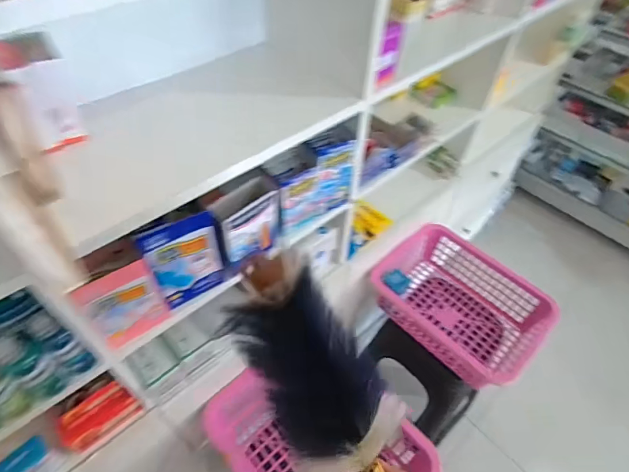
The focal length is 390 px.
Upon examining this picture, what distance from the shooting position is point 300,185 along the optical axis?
63.2cm

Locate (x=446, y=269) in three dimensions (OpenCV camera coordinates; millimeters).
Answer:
(407, 103, 1189)

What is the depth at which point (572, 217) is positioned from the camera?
6.341ft

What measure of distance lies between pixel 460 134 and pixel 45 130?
903mm

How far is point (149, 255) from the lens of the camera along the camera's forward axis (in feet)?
1.63

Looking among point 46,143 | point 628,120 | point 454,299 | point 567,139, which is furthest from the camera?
point 567,139

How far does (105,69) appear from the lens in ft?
1.74

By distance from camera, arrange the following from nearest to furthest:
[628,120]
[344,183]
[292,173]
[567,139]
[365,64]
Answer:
1. [365,64]
2. [292,173]
3. [344,183]
4. [628,120]
5. [567,139]

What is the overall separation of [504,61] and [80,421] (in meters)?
1.12

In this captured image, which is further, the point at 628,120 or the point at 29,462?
the point at 628,120

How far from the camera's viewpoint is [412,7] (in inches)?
29.82

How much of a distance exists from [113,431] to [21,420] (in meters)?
0.20

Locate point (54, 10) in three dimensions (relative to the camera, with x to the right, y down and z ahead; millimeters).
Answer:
(-182, -158, 271)

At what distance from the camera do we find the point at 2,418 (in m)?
0.47

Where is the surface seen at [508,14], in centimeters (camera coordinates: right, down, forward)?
(42.9, -48.9, 85.6)

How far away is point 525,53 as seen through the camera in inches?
41.00

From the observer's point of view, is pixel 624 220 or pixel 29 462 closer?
pixel 29 462

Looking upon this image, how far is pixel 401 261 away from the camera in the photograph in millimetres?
1154

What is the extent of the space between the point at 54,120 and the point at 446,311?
1.01 meters

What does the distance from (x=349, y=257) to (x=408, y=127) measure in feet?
1.07

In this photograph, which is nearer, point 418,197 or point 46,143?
point 46,143

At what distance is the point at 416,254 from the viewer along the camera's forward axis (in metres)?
1.17

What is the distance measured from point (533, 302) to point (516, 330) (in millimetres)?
104
